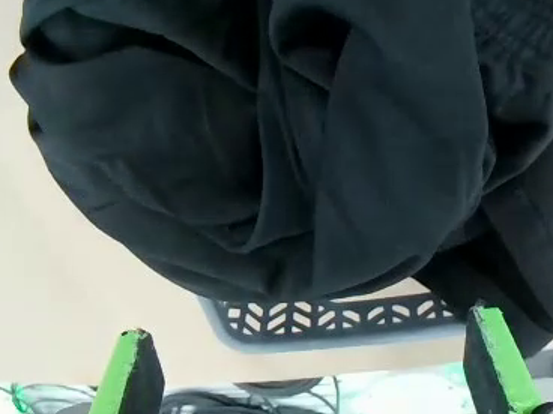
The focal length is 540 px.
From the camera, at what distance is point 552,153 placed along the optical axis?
24.8cm

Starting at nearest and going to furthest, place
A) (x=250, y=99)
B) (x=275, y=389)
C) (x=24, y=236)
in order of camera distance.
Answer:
(x=250, y=99)
(x=24, y=236)
(x=275, y=389)

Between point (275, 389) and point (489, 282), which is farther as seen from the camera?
point (275, 389)

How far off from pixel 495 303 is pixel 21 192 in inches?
15.73

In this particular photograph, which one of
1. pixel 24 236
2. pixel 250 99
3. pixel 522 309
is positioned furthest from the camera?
pixel 24 236

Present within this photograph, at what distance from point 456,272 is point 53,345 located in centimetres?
48.6

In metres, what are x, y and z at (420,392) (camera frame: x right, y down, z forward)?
(0.209, 0.279, 0.766)

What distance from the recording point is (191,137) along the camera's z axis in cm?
20.7

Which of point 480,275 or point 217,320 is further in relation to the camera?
point 217,320

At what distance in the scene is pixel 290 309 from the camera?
0.369 meters

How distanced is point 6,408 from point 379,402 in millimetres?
740

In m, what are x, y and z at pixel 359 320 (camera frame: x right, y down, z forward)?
(0.054, 0.075, 0.354)

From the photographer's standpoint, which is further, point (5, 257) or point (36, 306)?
point (36, 306)

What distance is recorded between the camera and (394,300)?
36.0 centimetres

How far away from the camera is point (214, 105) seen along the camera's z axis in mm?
205

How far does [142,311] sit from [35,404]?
619mm

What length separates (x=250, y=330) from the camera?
0.363 meters

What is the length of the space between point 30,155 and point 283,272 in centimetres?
29.8

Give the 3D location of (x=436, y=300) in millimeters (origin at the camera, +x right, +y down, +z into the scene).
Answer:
(104, 62, 346)

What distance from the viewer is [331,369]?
1.866ft

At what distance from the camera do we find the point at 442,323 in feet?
1.095

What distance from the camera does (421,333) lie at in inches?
13.21

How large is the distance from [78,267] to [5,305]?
137mm
